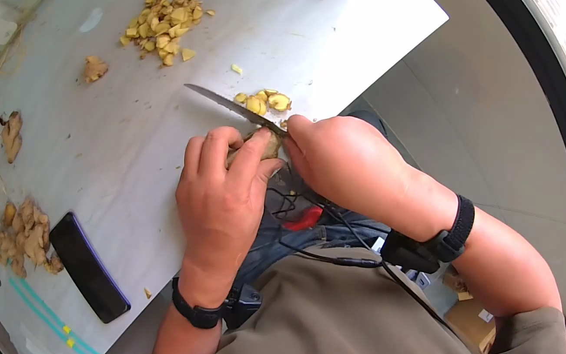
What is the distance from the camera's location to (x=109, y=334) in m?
0.298

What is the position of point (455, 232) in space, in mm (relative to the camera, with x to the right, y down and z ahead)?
(153, 47, 199)

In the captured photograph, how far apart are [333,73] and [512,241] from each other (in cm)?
28.0

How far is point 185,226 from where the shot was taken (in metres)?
0.259

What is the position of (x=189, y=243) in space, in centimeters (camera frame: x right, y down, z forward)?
(-9.8, 6.7, 26.1)

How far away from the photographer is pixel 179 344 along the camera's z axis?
0.275 meters

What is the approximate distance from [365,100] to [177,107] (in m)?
0.923

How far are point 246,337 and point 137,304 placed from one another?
0.169 metres

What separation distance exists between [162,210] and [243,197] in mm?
130

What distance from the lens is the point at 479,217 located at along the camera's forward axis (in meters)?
0.204

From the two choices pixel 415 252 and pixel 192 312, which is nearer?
pixel 415 252

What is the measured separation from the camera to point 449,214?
205 mm

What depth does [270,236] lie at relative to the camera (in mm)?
537

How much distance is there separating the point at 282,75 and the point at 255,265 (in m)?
0.352

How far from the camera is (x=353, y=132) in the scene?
24.1cm

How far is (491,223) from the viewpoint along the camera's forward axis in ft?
0.656

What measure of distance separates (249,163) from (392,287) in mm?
225

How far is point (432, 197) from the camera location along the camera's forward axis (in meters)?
0.212

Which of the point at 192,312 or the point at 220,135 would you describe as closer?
the point at 220,135

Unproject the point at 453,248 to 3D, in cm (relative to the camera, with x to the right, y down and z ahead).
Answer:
(15.5, 6.3, 20.2)
